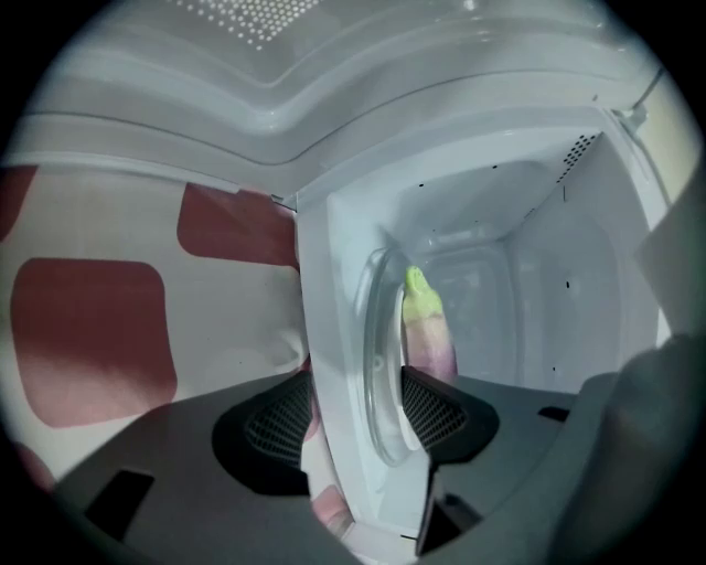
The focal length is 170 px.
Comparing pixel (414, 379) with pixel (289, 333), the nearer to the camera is pixel (414, 379).
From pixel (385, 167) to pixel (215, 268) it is 4.3 inches.
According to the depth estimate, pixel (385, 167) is 3.1 inches from the camera.
